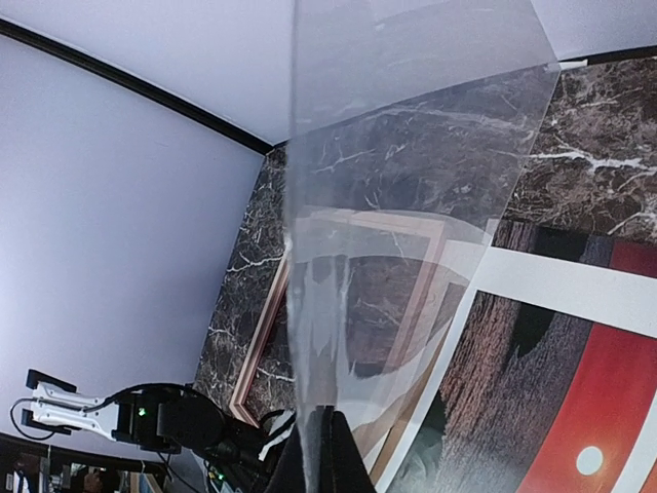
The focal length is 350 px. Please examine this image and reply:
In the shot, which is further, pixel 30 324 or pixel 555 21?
pixel 30 324

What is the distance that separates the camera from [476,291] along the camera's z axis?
35.9 cm

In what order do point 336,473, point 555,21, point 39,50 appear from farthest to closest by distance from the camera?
point 39,50 > point 555,21 > point 336,473

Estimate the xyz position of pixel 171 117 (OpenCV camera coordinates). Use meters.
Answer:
(-0.400, -0.352, 0.856)

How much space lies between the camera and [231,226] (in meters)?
0.972

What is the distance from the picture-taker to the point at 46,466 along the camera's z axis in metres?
0.719

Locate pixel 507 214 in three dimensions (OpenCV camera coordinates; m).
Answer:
(0.214, -0.038, 0.360)

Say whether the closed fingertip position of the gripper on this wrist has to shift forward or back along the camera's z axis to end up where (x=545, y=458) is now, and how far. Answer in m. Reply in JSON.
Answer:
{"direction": "forward", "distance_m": 0.142}

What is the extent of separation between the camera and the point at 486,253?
36.4cm

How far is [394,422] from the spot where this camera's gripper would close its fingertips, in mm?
337

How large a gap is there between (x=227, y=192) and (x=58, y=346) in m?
0.631

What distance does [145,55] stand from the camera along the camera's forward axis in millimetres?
657

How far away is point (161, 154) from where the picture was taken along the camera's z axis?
0.848 meters

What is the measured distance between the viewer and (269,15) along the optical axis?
47.0cm

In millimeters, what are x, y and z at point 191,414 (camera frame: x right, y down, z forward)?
(-129, 169, 313)

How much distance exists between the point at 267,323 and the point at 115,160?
1.855 feet

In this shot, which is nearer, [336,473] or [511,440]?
[336,473]

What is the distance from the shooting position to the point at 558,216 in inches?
12.19

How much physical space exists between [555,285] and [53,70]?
3.592 ft

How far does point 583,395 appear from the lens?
0.232 metres

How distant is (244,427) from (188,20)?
0.654 metres

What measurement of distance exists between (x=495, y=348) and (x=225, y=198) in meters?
0.815

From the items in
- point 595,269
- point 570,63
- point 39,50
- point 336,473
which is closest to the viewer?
point 336,473

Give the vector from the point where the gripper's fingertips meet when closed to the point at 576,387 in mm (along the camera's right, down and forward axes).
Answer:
(231, 74, 147)

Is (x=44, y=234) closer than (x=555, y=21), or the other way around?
(x=555, y=21)

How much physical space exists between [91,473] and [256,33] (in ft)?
5.910

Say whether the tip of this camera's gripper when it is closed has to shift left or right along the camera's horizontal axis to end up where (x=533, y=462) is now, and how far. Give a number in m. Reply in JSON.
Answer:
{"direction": "right", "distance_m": 0.199}
